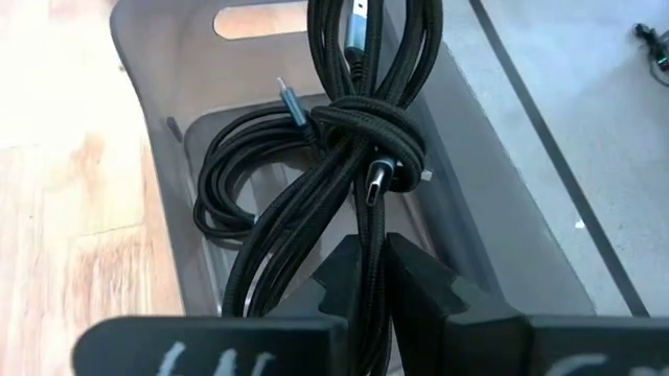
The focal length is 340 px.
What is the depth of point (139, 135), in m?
0.194
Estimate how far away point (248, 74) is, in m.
0.224
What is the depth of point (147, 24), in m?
0.224
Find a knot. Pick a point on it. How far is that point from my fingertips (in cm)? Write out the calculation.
Where the fingertips would meet: pixel (369, 247), depth ≈ 10.9 cm
Knot: pixel (359, 116), depth ≈ 9.6 cm
Forward = object depth − fingertip depth = 9.6 − 10.9 = -1.3 cm
Right of the fingertips ≈ -0.4 cm
Down from the fingertips ≈ -4.0 cm
Straight-line distance = √(forward² + right² + down²) = √((-1.3)² + (-0.4)² + (-4.0)²) = 4.2 cm
